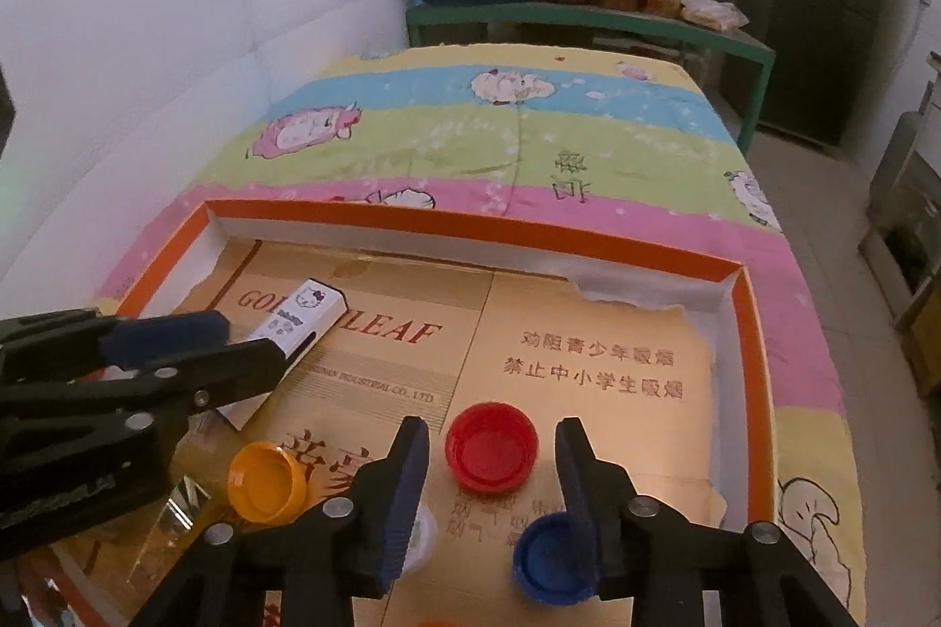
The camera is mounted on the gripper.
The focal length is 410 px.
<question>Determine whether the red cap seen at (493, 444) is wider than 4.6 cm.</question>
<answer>nope</answer>
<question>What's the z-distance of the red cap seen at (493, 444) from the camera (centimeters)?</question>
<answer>13</answer>
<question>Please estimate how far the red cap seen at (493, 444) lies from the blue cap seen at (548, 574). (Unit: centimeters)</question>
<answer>5</answer>
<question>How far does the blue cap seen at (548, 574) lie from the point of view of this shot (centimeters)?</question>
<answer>11</answer>
